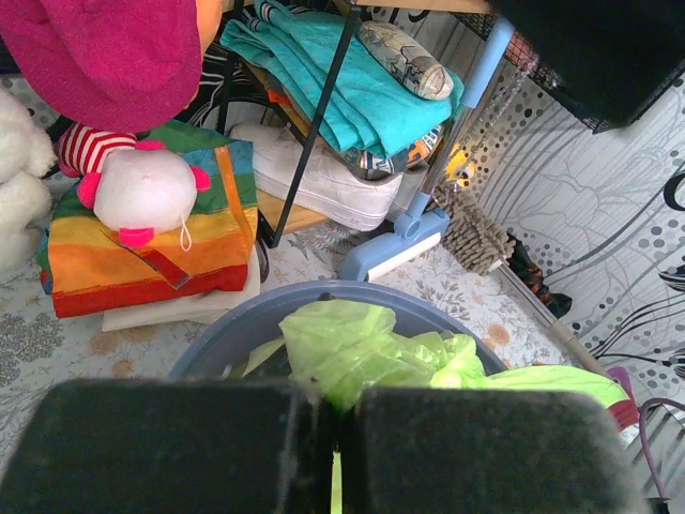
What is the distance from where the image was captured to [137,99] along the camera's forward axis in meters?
0.430

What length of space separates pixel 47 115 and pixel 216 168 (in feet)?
0.711

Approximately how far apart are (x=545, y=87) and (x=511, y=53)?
2.81 inches

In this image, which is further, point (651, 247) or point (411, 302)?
point (651, 247)

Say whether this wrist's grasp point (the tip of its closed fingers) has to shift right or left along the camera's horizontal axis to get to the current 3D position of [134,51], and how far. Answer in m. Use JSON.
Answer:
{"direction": "left", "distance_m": 0.188}

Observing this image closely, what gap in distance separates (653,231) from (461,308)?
326mm

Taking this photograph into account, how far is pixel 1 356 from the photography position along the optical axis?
1.423 ft

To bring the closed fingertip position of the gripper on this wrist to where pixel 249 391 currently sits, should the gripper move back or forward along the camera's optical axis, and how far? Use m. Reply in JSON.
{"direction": "back", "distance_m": 0.116}

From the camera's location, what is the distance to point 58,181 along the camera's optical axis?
1.963 feet

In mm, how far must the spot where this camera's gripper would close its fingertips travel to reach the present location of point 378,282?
527

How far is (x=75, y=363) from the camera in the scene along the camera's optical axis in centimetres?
45.2

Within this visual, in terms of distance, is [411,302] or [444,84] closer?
[411,302]

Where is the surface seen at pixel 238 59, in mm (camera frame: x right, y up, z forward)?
(-148, 290, 587)

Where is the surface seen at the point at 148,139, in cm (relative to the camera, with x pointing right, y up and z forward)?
(-26.1, 16.6, 55.5)

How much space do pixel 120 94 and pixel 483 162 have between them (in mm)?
702

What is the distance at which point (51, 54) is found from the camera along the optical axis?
1.252 feet

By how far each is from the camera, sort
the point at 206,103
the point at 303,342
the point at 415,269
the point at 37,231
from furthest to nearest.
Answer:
the point at 415,269 → the point at 206,103 → the point at 37,231 → the point at 303,342

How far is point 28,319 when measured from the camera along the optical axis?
0.464 m

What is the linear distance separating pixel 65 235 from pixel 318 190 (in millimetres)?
336

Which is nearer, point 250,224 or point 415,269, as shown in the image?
point 250,224

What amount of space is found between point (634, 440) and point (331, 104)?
26.67 inches

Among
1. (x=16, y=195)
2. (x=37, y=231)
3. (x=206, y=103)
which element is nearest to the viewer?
(x=16, y=195)

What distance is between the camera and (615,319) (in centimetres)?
74.0

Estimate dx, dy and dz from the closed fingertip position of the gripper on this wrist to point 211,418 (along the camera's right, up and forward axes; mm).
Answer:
(-9, 3, -117)

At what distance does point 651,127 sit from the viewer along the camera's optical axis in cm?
62.4

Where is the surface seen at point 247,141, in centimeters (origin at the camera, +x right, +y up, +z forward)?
(-14.3, 18.4, 63.0)

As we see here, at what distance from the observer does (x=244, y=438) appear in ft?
0.103
